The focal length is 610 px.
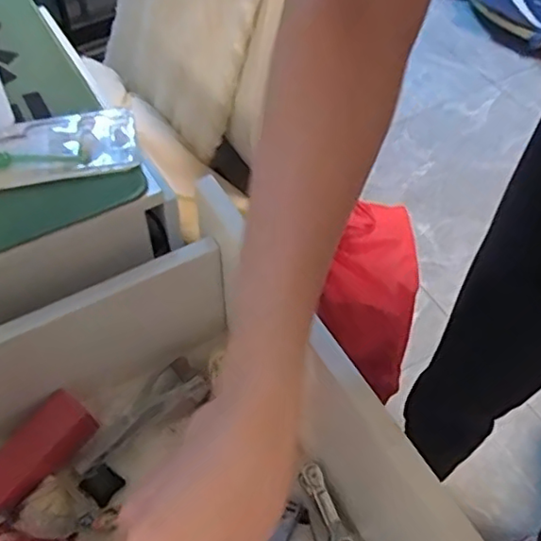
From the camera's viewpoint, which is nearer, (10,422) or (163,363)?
(10,422)

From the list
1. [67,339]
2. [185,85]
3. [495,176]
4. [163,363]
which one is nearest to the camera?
[67,339]

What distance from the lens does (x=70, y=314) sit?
1.394 ft

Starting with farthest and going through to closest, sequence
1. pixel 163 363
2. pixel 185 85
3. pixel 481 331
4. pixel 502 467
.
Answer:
pixel 502 467
pixel 185 85
pixel 481 331
pixel 163 363

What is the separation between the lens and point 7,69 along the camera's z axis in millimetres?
549

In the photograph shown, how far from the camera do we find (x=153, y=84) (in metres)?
0.78

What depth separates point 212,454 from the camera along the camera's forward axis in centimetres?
27.1

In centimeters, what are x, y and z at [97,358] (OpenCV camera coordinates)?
(-14.2, 7.2, 48.2)

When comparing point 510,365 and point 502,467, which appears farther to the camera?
point 502,467

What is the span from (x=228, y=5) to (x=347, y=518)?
483 mm

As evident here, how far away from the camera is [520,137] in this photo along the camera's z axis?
1.66 metres

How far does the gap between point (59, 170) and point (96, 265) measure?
79mm

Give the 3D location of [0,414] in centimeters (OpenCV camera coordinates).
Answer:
(-21.7, 11.5, 46.4)

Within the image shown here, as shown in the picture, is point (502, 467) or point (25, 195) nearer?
point (25, 195)

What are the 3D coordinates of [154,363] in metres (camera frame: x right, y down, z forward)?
(-0.103, 0.081, 0.521)

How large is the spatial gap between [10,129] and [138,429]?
0.876 ft

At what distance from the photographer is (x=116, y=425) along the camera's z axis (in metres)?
0.48

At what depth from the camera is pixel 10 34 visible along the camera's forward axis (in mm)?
581

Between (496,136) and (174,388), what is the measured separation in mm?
1488

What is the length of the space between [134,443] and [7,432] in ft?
0.36

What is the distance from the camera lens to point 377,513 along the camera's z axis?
44.4 cm

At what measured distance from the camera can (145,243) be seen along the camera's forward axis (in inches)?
19.24

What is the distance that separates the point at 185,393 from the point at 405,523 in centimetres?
19.1
